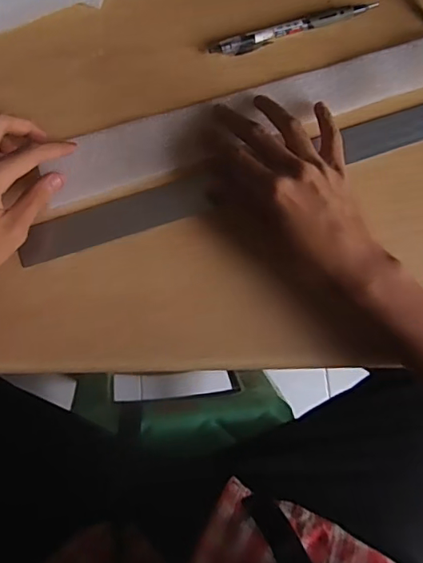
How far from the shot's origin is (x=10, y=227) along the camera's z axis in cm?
32.6

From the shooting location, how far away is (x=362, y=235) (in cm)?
34.9

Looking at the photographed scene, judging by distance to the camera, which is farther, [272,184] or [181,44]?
[181,44]

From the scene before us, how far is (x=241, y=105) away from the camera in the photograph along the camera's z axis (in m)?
0.39

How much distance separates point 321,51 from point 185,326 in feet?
0.82

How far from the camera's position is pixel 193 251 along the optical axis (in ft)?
1.21

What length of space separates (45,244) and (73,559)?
0.26 m

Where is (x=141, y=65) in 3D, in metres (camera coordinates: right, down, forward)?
(-0.059, -0.185, 0.396)

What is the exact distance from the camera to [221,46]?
1.295 feet

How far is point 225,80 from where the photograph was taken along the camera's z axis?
39.8cm

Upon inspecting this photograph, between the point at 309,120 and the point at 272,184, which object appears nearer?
the point at 272,184

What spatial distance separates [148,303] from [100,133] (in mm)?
140

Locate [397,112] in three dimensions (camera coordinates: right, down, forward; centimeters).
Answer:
(14.9, -13.9, 40.4)

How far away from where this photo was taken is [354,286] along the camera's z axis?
346 mm

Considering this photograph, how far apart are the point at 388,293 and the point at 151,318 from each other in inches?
6.40

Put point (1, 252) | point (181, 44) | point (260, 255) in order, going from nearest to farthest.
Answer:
point (1, 252) < point (260, 255) < point (181, 44)

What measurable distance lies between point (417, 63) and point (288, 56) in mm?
104

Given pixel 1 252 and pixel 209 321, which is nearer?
pixel 1 252

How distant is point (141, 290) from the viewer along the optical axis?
1.223 feet

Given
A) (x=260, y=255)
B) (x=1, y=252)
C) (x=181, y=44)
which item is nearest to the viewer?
(x=1, y=252)

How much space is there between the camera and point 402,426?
0.56 metres

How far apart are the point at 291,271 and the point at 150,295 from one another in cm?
10.3

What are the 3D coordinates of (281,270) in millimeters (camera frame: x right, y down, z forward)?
(47, -10, 358)
